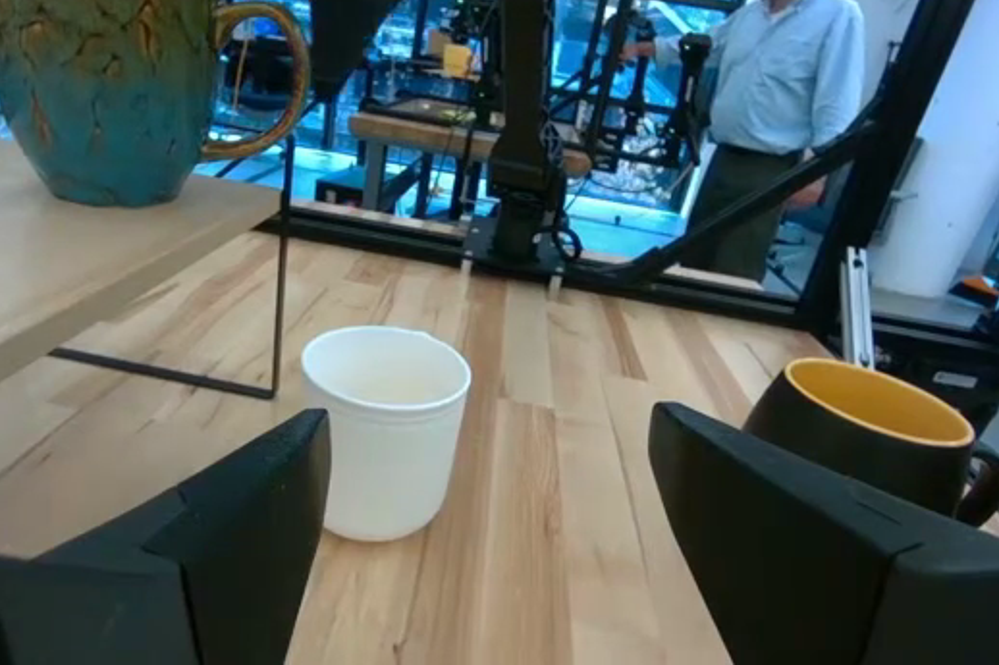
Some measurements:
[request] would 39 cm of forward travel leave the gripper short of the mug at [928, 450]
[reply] no
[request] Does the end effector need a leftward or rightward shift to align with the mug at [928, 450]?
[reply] right
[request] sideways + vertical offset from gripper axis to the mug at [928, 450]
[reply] 22.5 cm right; 10.0 cm down
